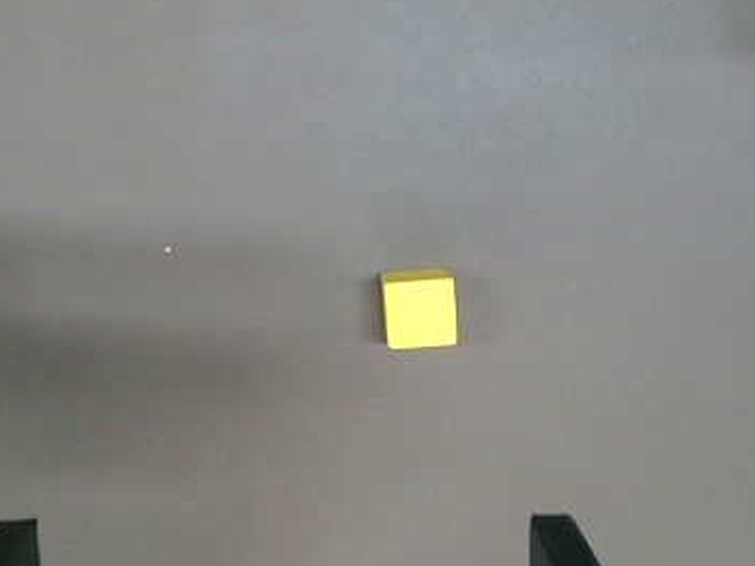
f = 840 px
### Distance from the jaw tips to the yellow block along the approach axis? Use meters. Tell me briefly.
Something like 0.429 m.

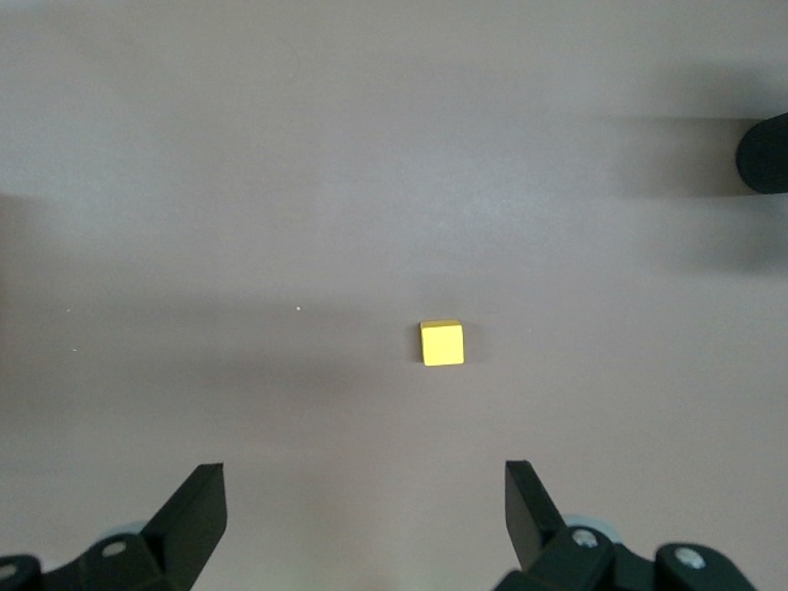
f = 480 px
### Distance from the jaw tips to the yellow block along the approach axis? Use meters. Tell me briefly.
Something like 0.428 m.

